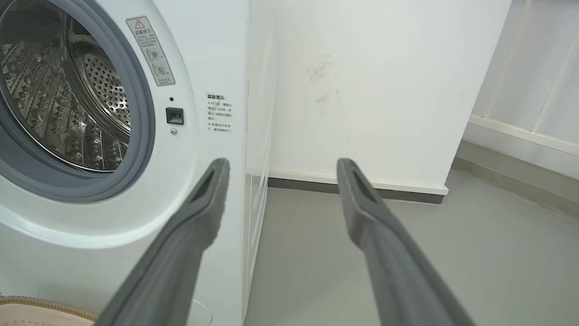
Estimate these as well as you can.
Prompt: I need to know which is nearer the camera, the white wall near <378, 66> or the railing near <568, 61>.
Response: white wall

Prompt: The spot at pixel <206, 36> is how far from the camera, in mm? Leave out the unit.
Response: 288

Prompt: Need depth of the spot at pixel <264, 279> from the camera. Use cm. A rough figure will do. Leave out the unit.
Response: 72

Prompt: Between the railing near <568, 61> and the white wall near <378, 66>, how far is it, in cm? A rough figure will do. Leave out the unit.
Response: 97

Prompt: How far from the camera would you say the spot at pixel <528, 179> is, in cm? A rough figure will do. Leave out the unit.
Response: 122

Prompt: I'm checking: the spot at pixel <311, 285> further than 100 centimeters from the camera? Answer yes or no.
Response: no

